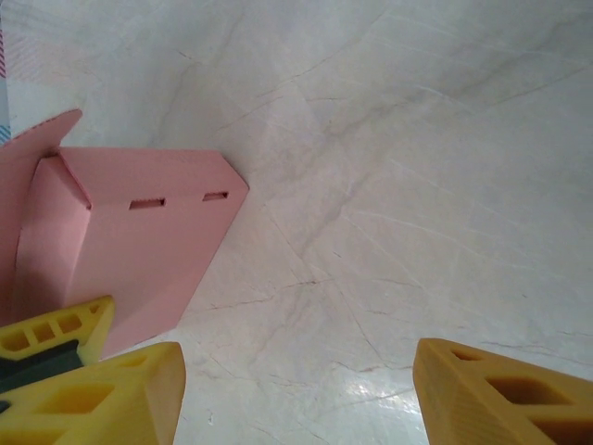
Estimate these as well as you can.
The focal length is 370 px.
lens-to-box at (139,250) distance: 200 millimeters
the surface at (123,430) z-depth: 64 millimeters
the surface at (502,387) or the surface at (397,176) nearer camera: the surface at (502,387)
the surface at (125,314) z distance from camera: 233 millimeters
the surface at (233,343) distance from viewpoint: 257 millimeters
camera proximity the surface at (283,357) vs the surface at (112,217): the surface at (112,217)
